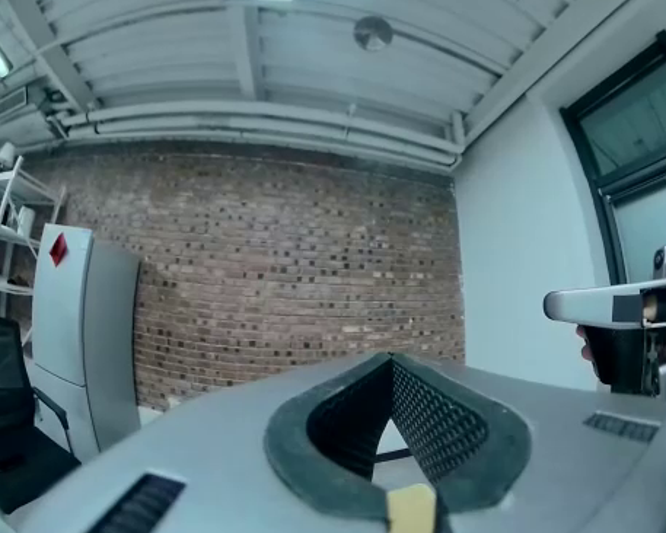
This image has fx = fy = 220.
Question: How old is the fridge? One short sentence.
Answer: Can't tell the fridge's age from a photo.

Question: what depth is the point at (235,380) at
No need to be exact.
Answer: 1.4 m

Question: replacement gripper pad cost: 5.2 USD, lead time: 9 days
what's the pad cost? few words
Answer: 5.2 USD

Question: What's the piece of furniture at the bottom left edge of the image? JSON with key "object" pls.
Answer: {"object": "black office chair"}

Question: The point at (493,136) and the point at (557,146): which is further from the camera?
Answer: the point at (493,136)

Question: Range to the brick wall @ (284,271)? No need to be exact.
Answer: 1.6 m

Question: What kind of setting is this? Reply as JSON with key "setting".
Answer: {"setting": "indoor room"}

